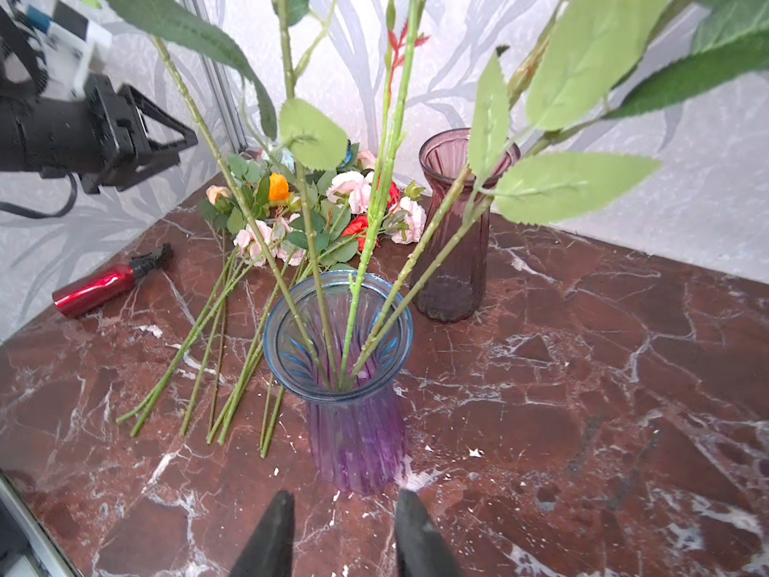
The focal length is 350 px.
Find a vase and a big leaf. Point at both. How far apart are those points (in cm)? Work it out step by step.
Vase: pixel (450, 296), depth ≈ 45.0 cm
Big leaf: pixel (555, 186), depth ≈ 14.6 cm
Offset across the image ≈ 6.3 cm
Depth offset = 45.0 - 14.6 = 30.4 cm
Straight-line distance = √(offset across the image² + depth offset²) = √(6.3² + 30.4²) = 31.0 cm
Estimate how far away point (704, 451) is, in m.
0.360
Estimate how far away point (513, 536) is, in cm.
33.6
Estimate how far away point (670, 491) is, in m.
0.343
